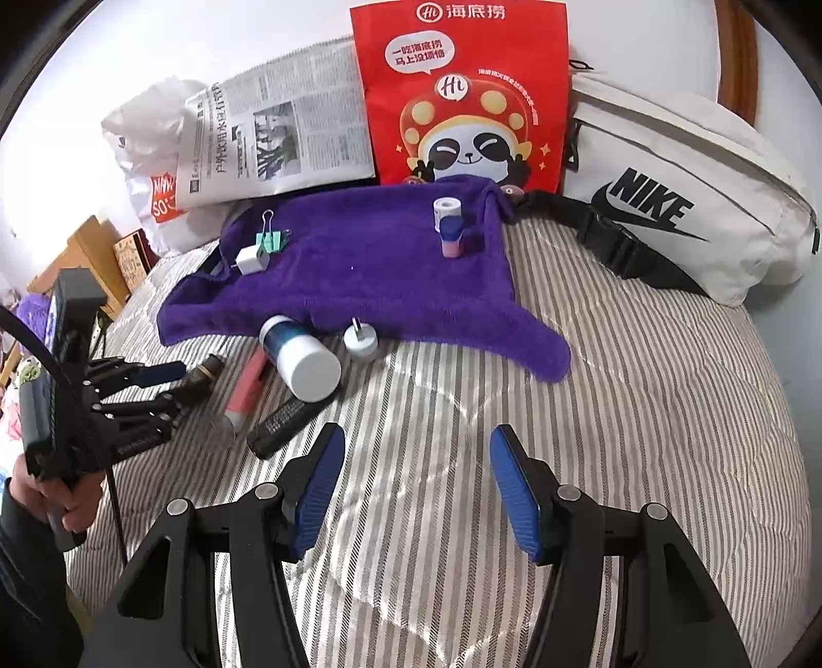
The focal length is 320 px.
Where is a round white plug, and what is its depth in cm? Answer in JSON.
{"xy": [361, 342], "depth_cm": 21.5}
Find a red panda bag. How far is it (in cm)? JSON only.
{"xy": [463, 93], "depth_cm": 25.6}
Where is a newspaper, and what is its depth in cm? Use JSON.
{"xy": [278, 139], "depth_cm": 31.3}
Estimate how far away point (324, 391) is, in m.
0.20
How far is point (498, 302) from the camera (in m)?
0.20
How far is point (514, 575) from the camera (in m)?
0.13
